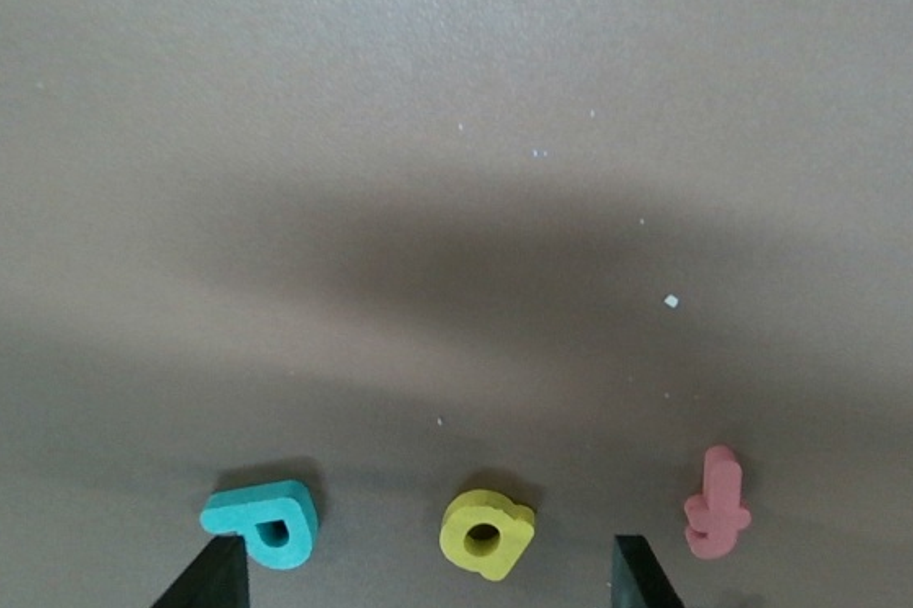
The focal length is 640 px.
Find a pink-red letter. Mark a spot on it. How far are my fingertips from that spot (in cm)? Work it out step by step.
Where the fingertips would meet: at (430, 550), depth: about 16.4 cm
Pink-red letter: at (714, 505), depth: about 18.2 cm
Ahead = object depth - fingertip depth = 18.2 - 16.4 = 1.8 cm
Right of the fingertips: about 8.1 cm
Down from the fingertips: about -0.6 cm
Straight-line distance = sqrt(ahead^2 + right^2 + down^2) = sqrt(1.8^2 + 8.1^2 + (-0.6)^2) = 8.3 cm
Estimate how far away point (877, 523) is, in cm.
19.3
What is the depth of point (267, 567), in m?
0.201
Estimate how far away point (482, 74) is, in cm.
15.2
